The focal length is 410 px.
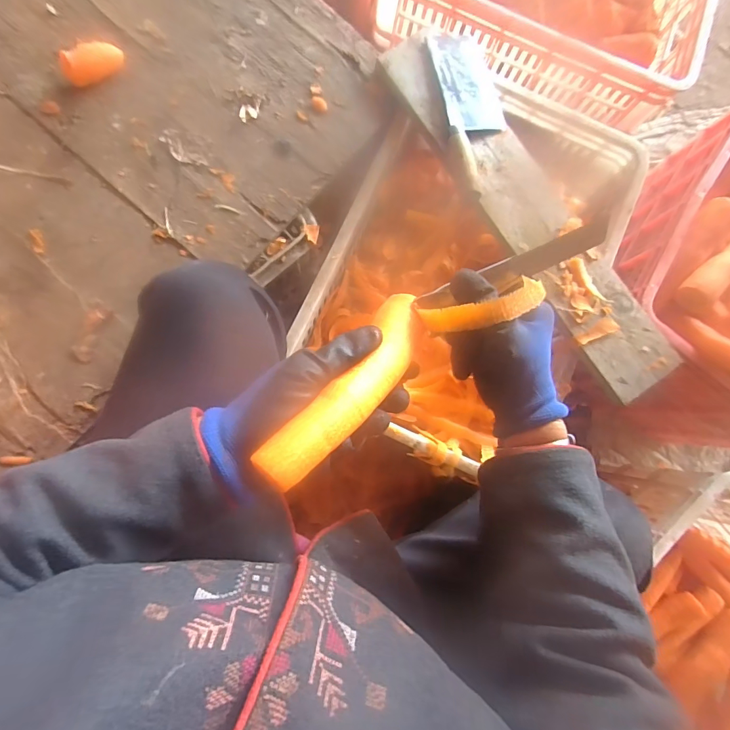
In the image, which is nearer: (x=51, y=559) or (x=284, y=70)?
(x=51, y=559)

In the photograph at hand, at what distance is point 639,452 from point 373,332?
78.9 centimetres

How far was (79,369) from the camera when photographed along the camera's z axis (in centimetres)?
47.5

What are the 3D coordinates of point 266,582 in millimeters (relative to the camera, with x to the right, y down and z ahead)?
(-56, 124, 234)

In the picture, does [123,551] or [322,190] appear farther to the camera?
[322,190]

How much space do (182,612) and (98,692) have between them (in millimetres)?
48

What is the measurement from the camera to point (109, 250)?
49.8 centimetres

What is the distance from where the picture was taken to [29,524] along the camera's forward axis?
0.237 meters

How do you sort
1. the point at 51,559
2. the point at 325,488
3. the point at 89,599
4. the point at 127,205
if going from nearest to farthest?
the point at 89,599 < the point at 51,559 < the point at 127,205 < the point at 325,488

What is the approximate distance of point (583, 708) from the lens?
0.780ft

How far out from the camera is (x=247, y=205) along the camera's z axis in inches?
20.52

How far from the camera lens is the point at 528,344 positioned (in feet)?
1.061

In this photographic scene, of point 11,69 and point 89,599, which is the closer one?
point 89,599

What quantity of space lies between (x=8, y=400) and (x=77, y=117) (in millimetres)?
354

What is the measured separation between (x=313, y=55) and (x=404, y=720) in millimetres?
692

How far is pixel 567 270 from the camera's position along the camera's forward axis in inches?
20.57

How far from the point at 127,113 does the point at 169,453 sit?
0.487m

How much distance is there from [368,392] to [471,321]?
10.1 cm

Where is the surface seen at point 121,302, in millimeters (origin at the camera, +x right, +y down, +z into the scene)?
(-288, -74, 487)

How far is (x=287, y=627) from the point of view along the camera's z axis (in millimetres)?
200

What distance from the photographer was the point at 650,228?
0.661 metres

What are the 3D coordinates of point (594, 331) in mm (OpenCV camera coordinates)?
(288, -42, 516)

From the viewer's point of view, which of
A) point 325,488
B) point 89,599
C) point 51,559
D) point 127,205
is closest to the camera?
point 89,599
